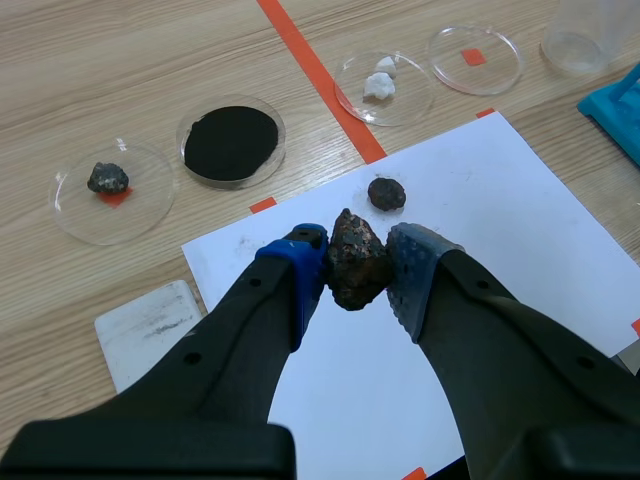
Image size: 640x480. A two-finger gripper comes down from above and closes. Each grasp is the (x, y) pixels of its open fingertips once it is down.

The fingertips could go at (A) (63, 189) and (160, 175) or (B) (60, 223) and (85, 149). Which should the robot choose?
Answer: A

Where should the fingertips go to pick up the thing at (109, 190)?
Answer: [[104, 208], [120, 162]]

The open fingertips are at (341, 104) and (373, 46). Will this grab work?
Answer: No

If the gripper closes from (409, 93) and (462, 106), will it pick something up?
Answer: No

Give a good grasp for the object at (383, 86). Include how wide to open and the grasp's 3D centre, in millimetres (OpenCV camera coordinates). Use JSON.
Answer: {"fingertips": [[371, 113], [396, 53]], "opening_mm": 82, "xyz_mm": [55, -149, 353]}

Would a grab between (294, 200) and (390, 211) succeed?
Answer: No

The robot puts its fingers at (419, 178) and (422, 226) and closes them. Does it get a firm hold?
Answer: No

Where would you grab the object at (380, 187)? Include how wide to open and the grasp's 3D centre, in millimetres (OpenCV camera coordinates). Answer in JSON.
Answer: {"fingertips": [[385, 175], [385, 223]], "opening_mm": 43, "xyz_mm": [48, -37, 301]}

